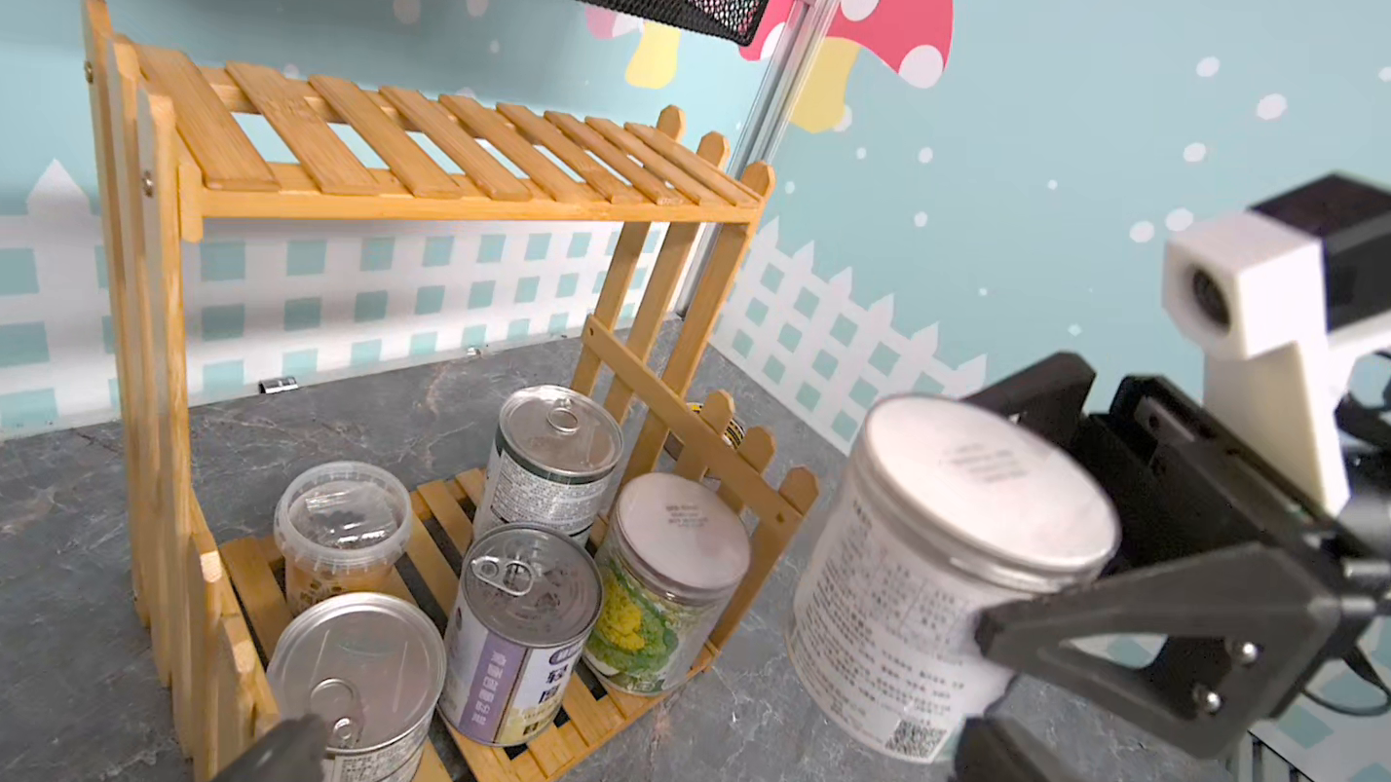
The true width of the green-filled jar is 7.4 centimeters.
